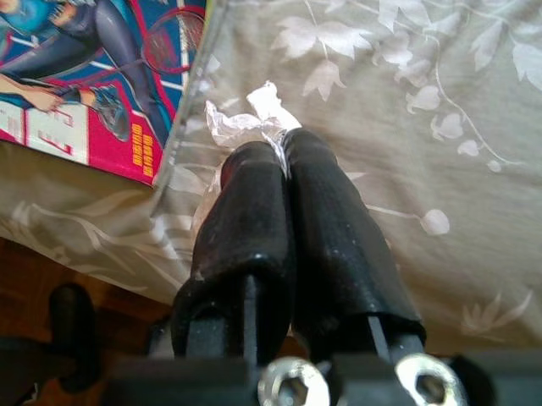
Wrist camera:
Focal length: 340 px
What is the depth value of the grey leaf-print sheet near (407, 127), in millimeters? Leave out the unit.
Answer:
267
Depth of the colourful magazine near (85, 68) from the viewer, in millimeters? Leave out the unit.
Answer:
242
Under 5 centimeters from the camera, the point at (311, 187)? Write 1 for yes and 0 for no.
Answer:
0
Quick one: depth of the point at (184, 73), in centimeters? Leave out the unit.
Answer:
24.1
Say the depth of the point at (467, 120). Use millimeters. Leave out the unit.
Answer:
269
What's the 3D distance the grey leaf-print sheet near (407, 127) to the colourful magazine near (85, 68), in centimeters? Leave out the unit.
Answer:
24.4
